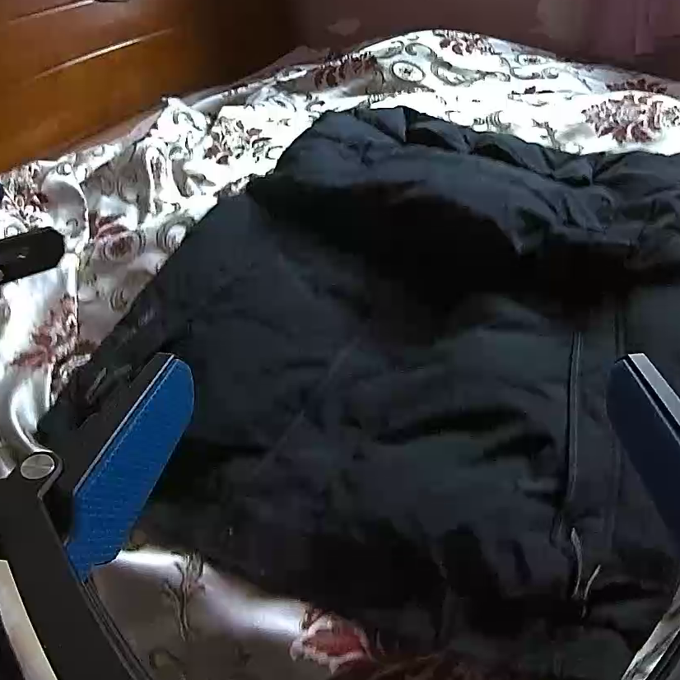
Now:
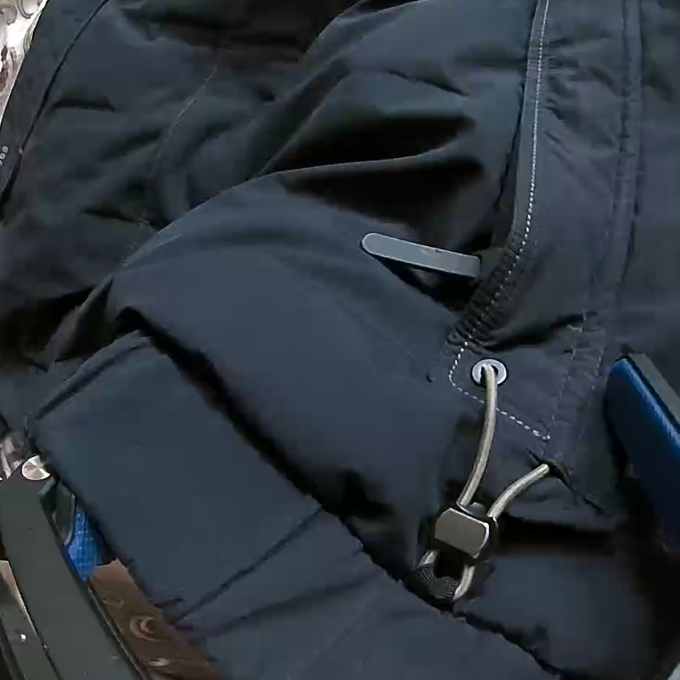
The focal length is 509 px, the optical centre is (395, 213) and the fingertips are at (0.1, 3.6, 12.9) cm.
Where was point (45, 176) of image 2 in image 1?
[227, 359]
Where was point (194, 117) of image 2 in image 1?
[350, 362]
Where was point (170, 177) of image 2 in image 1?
[332, 395]
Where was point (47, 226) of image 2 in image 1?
[235, 398]
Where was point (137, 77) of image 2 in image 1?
[307, 321]
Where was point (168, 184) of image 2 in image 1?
[330, 399]
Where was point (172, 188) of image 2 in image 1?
[332, 402]
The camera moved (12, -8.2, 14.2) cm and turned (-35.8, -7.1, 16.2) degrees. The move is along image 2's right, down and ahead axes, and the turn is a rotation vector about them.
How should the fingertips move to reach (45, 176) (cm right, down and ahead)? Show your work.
Match in image 1: (227, 359)
Lens distortion: too large to triangulate
Estimated depth ≈ 25.7 cm
Right of the camera ≈ -21.5 cm
Down from the camera ≈ -2.3 cm
Offset = (right, down, depth) - fingertips = (-21.5, -2.3, 25.7) - (0.1, 3.6, 12.9) = (-21.6, -5.9, 12.8) cm
Between the fingers? no
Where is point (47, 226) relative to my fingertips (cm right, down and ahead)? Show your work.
Match in image 1: (235, 398)
Lens distortion: too large to triangulate
Estimated depth ≈ 25.1 cm
Right of the camera ≈ -20.8 cm
Down from the camera ≈ 0.8 cm
Offset = (right, down, depth) - fingertips = (-20.8, 0.8, 25.1) - (0.1, 3.6, 12.9) = (-20.9, -2.8, 12.2) cm
Between the fingers? no
